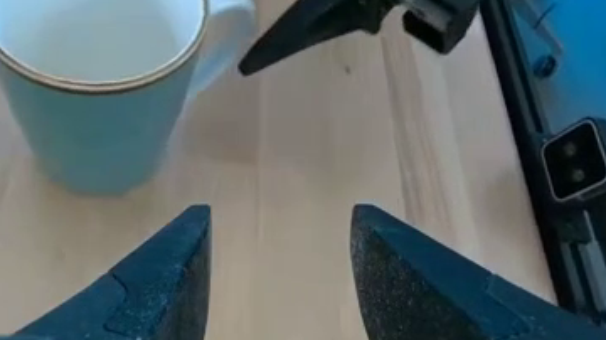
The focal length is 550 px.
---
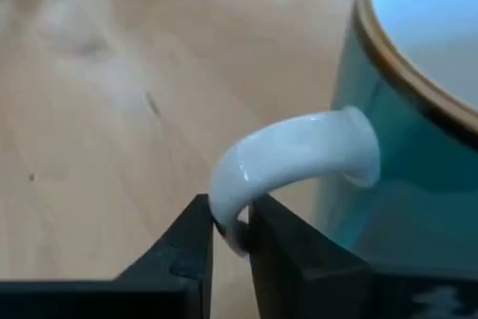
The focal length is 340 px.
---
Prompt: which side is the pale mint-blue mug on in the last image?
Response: Right.

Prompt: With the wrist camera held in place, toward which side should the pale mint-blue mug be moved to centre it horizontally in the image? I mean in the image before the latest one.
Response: Right.

